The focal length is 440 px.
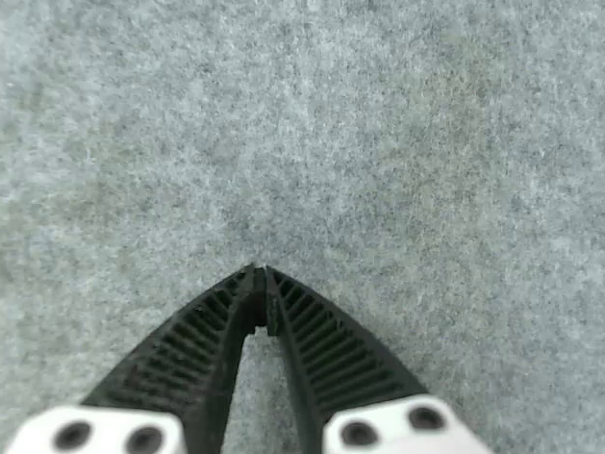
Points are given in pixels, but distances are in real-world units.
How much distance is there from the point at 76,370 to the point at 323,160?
0.315 feet

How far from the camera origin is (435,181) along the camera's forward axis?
0.446ft

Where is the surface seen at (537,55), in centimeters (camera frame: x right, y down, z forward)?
(7.4, -5.4, 13.9)

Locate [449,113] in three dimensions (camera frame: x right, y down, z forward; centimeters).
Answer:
(4.6, -3.6, 13.7)

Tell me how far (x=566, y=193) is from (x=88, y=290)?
5.87 inches

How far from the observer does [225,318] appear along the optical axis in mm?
105

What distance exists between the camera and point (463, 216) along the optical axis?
13.6 centimetres

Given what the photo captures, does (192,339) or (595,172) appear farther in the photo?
(595,172)

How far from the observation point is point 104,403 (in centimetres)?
7.7

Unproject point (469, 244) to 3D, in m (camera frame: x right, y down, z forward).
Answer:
(0.051, 0.005, 0.136)

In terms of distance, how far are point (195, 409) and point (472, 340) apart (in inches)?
3.58

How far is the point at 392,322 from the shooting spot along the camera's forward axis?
5.25 inches

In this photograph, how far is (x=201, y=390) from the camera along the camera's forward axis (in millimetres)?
82

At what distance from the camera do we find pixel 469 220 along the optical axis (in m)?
0.136

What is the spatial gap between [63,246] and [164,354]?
6.3 centimetres

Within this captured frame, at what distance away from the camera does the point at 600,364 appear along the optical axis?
0.136 meters

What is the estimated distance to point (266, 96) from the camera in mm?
135

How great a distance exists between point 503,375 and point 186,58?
0.137m

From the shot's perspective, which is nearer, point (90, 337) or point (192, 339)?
point (192, 339)

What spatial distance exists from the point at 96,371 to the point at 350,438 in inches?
3.57

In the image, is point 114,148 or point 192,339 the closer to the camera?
point 192,339
